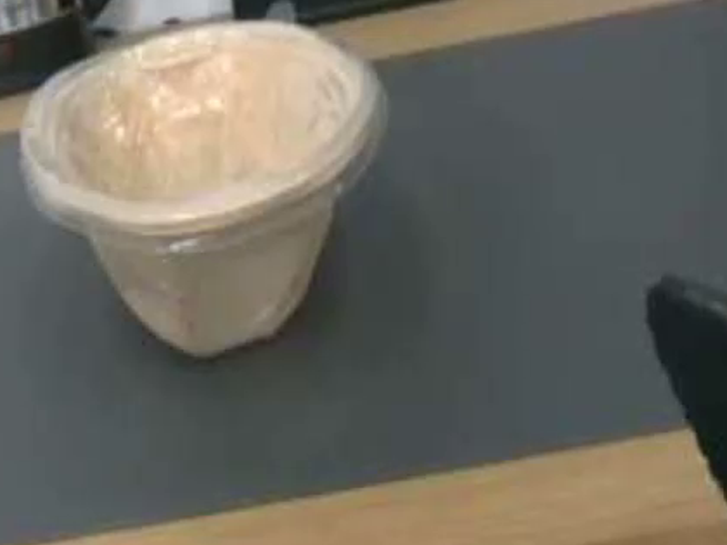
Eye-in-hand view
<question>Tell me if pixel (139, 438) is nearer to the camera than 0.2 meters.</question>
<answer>No</answer>
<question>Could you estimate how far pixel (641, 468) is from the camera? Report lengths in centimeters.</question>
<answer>25.8 centimeters</answer>
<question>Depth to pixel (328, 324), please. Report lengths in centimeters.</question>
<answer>33.7 centimeters</answer>
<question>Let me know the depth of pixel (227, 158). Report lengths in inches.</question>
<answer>16.0 inches</answer>
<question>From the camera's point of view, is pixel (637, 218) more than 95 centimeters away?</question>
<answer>No</answer>
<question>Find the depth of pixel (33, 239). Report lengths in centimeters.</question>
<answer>43.1 centimeters</answer>
